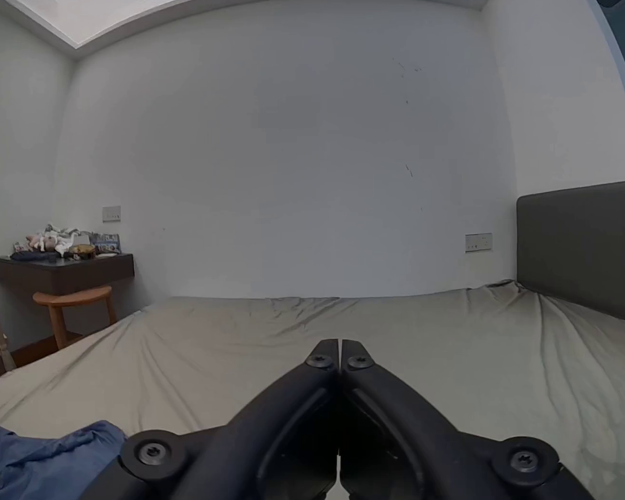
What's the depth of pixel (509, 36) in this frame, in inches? 37.7 in from the camera.
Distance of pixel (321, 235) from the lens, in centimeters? I'd say 136.5 cm.
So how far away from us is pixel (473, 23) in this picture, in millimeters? Depth: 1156 mm.
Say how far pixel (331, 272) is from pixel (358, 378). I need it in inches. Best guess: 51.2 in.
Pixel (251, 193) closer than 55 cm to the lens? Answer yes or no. no
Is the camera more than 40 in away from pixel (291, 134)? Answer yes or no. yes
